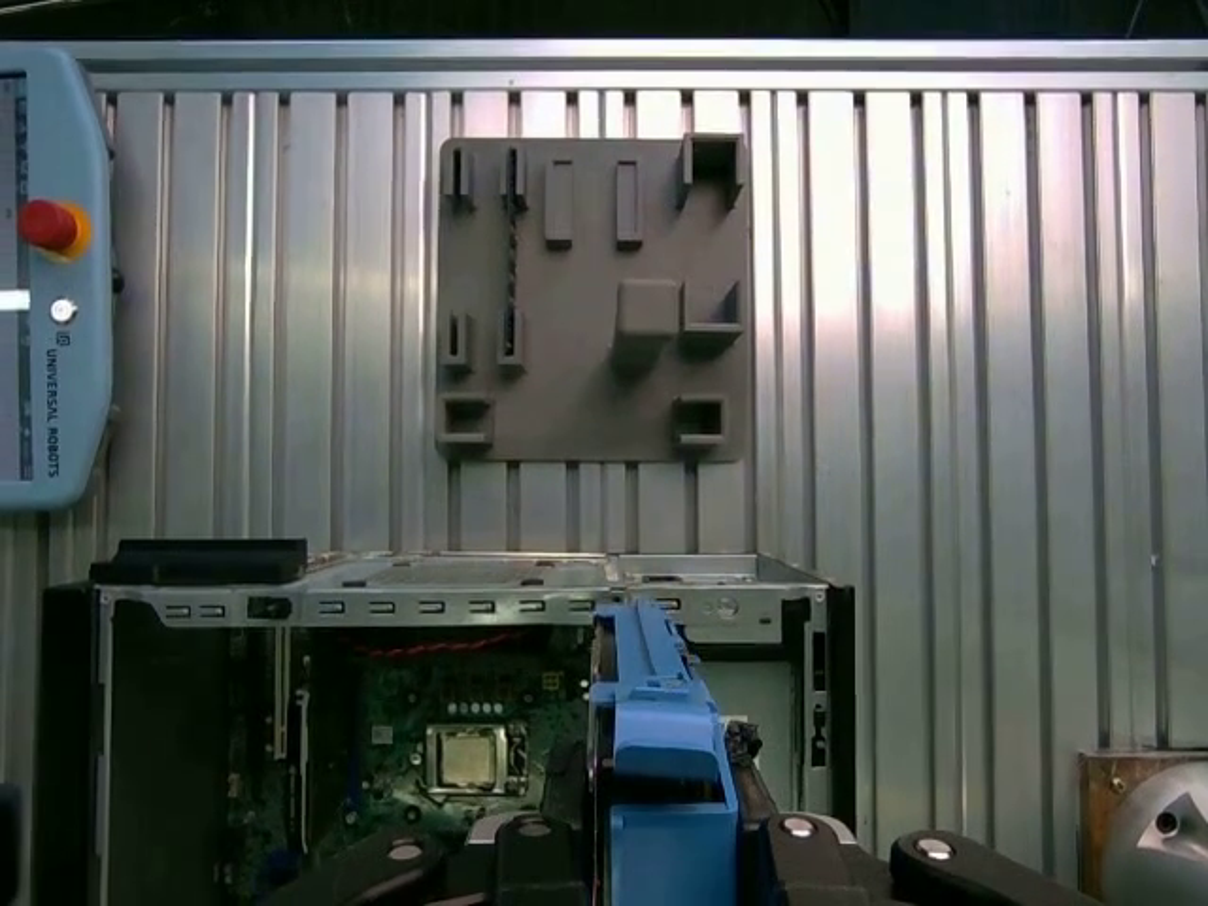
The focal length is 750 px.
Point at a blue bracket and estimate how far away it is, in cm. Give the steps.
Pixel: (672, 812)
Edge pixels: (611, 762), (724, 749)
Apparent span = sqrt((724 - 611)^2 + (762 - 749)^2) = 114 px
Physical span: about 1.9 cm
Distance = focal length * physical span / apparent span = 750 * 1.9 / 114 = 12.5 cm
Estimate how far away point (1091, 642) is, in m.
0.501
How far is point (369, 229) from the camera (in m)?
0.505
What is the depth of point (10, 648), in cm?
49.4
